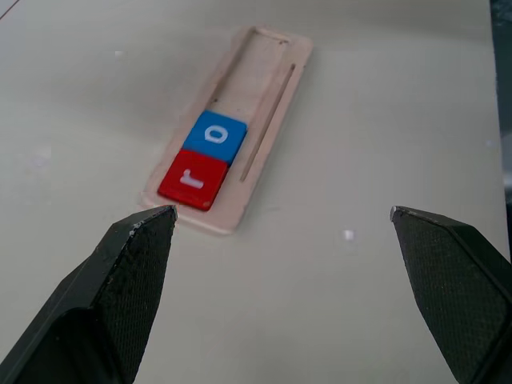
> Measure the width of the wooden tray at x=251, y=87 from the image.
5.8 centimetres
